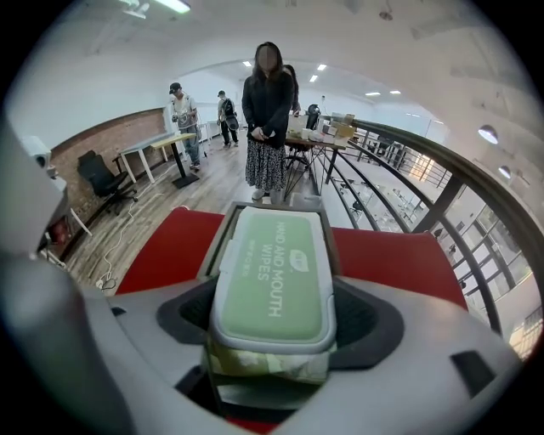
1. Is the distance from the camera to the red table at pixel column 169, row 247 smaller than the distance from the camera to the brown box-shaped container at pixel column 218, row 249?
no
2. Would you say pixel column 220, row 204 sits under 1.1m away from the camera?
no
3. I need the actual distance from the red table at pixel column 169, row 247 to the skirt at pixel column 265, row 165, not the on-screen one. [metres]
approx. 1.14m
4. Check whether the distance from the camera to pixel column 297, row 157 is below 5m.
yes
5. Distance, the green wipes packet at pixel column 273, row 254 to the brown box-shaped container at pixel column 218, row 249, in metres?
approx. 0.05m
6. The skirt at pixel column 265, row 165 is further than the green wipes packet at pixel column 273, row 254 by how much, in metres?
approx. 1.11m
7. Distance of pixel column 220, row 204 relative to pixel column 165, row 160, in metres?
approx. 2.87m
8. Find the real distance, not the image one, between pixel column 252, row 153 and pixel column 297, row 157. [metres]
approx. 1.59m
